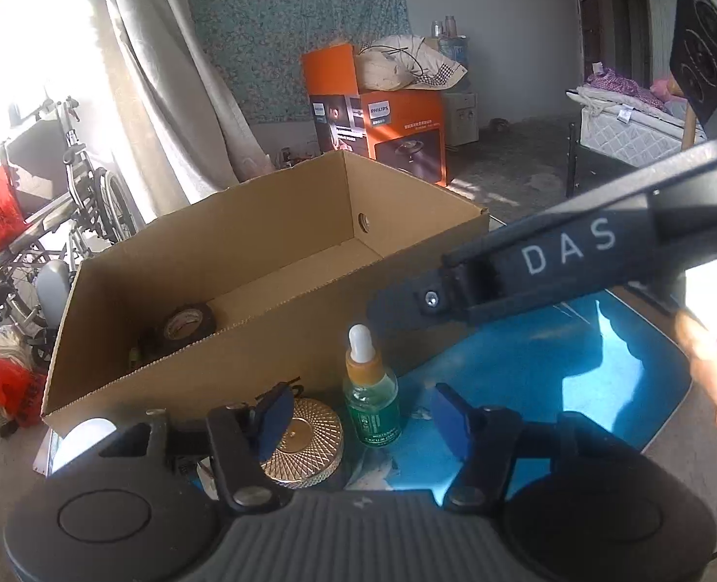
Question: For my depth test, please say which of the spot at pixel (147,231) and the spot at pixel (396,361) is the farther object.
A) the spot at pixel (396,361) B) the spot at pixel (147,231)
Answer: B

Question: Estimate the camera's range to the spot at pixel (122,569).
A) 3.2 cm B) 6.3 cm
Answer: A

Question: Find the depth of the spot at pixel (253,365).
A) 20.6 cm B) 30.9 cm C) 46.3 cm D) 13.7 cm
Answer: A

Question: Checking: how far is the spot at pixel (219,156) from my camera right now?
A) 70.2 cm B) 130.7 cm
Answer: B

Question: Depth estimate for the spot at pixel (535,393), please.
A) 14.4 cm B) 25.3 cm
Answer: B

Question: How long would a straight line from the spot at pixel (535,393) to the spot at pixel (219,156) be?
A) 85.6 cm B) 229.2 cm C) 140.0 cm
Answer: C

Question: How far apart, point to point, are the spot at pixel (396,361) and the spot at pixel (147,231)?
A) 28.3 cm B) 41.7 cm
Answer: A

